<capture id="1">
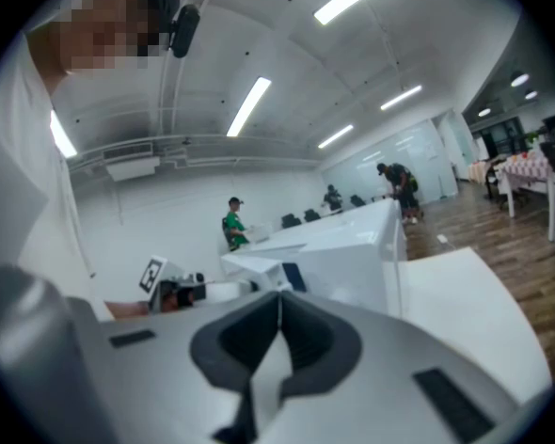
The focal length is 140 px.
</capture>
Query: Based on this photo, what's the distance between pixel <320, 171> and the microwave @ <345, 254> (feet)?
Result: The Euclidean distance from pixel <320, 171> to the microwave @ <345, 254> measures 20.4 feet.
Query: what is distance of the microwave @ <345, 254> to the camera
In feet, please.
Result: The microwave @ <345, 254> lies at roughly 0.4 feet from the camera.
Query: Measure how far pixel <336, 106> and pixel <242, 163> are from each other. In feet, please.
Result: A straight line from pixel <336, 106> to pixel <242, 163> would be 11.1 feet long.
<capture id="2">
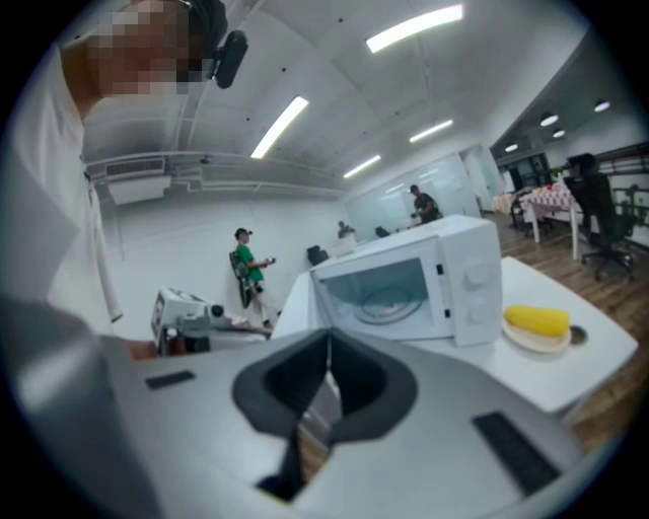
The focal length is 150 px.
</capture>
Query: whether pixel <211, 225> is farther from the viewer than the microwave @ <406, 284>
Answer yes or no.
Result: Yes.
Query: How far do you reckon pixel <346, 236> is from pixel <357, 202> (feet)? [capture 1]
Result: Measured point to point, pixel <346, 236> and pixel <357, 202> are 15.7 feet apart.
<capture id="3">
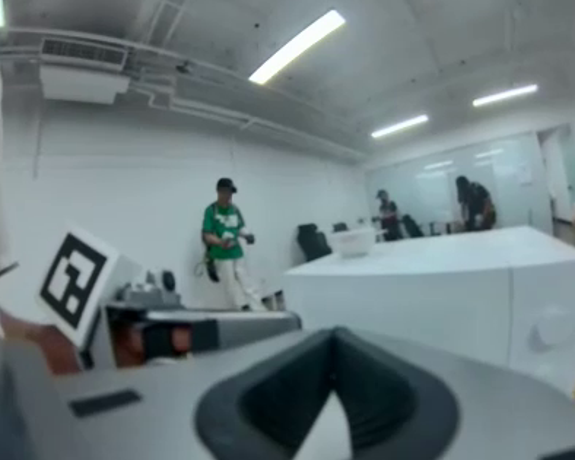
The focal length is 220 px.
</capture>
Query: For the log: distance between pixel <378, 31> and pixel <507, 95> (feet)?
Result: The vector from pixel <378, 31> to pixel <507, 95> has a length of 8.2 feet.
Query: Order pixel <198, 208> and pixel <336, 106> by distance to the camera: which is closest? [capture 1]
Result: Depth-wise, of pixel <198, 208> and pixel <336, 106>, the nearer is pixel <198, 208>.
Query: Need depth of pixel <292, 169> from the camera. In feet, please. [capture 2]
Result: Pixel <292, 169> has a depth from the camera of 13.6 feet.
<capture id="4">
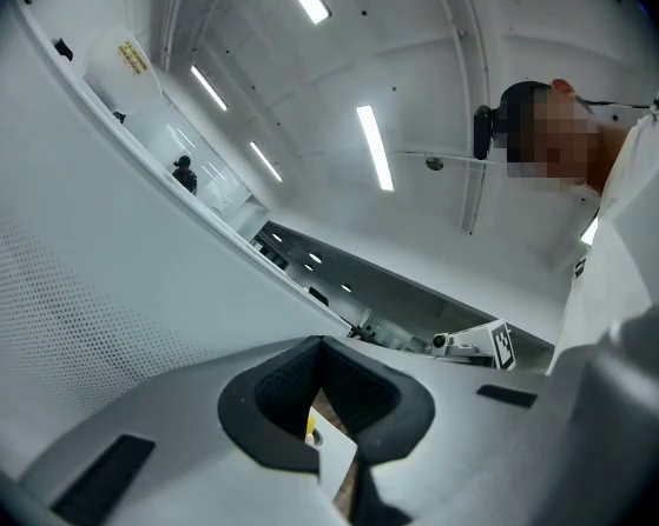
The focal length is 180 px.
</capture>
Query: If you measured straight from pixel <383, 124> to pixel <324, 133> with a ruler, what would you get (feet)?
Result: Pixel <324, 133> lies at a distance from pixel <383, 124> of about 4.6 feet.
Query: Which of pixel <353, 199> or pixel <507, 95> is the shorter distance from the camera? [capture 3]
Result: Of pixel <353, 199> and pixel <507, 95>, the lower depth value goes to pixel <507, 95>.
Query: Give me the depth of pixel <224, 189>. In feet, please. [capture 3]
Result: The depth at pixel <224, 189> is 8.2 feet.
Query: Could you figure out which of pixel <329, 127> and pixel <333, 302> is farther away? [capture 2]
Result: Given pixel <329, 127> and pixel <333, 302>, the farther one from the lens is pixel <329, 127>.
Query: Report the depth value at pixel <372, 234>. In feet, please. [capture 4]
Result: The camera is separated from pixel <372, 234> by 12.0 feet.
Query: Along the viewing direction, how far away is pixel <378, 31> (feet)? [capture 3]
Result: The camera is separated from pixel <378, 31> by 7.7 feet.
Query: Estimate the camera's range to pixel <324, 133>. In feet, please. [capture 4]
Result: The camera is separated from pixel <324, 133> by 10.3 feet.
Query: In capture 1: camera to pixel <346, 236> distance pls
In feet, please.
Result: Along the camera's viewing axis, pixel <346, 236> is 0.5 feet out.
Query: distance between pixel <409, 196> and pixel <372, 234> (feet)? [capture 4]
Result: Between pixel <409, 196> and pixel <372, 234>, the distance is 3.6 feet.
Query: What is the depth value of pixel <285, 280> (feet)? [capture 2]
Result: Along the camera's viewing axis, pixel <285, 280> is 11.1 feet out.
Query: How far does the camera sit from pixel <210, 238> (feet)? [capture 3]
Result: Relative to the camera, pixel <210, 238> sits at a depth of 8.0 feet.
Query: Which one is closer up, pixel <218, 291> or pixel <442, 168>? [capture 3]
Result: Between pixel <218, 291> and pixel <442, 168>, the one more in the foreground is pixel <218, 291>.
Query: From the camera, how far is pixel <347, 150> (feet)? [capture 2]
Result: The camera is separated from pixel <347, 150> by 14.1 feet.
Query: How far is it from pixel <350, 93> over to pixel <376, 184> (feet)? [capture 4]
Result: Pixel <376, 184> lies at a distance from pixel <350, 93> of about 6.0 feet.
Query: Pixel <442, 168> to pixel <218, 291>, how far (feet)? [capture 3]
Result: The distance separating pixel <442, 168> and pixel <218, 291> is roughly 16.9 feet.
